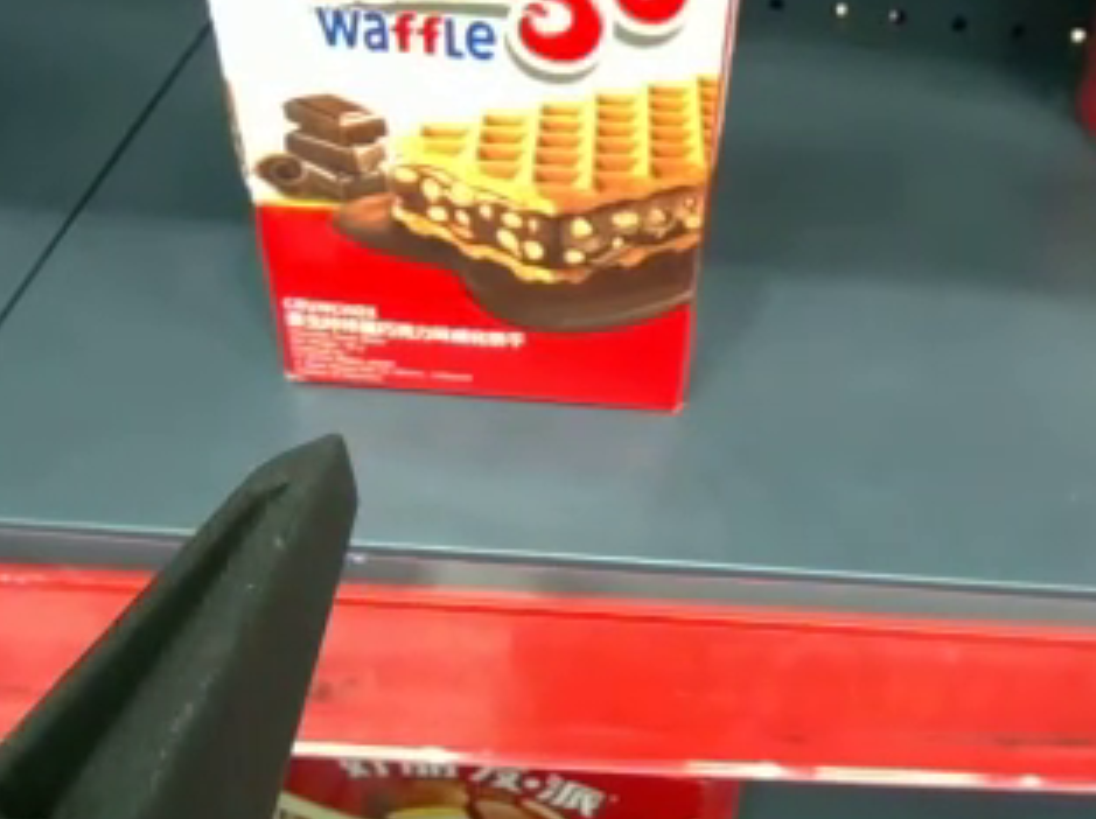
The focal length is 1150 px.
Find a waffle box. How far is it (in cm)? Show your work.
Location: (481, 113)
Edge pixels: (239, 147), (716, 147)
Apparent size = 716 - 239 = 477 px
Real size: about 10.3 cm
Depth = focal length * real size / apparent size = 1150 * 10.3 / 477 = 24.8 cm
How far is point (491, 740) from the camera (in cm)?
26.5
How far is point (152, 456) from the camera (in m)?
0.264
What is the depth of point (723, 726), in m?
0.268
